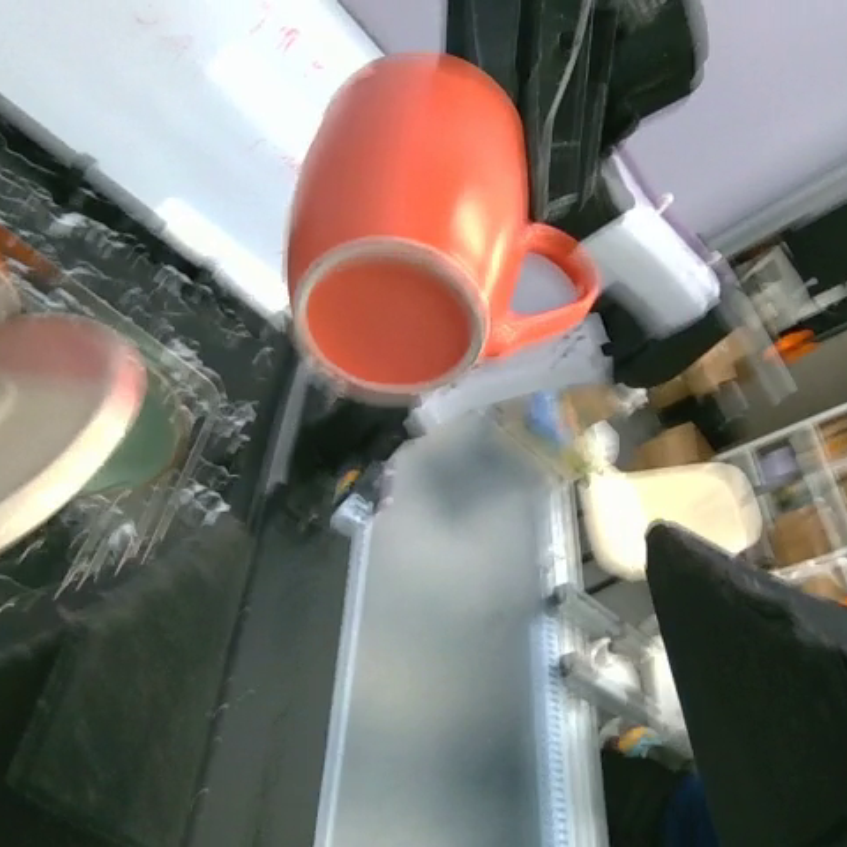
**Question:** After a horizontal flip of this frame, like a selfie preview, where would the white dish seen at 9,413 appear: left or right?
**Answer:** Right

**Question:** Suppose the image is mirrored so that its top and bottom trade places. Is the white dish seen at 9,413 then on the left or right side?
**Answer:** Left

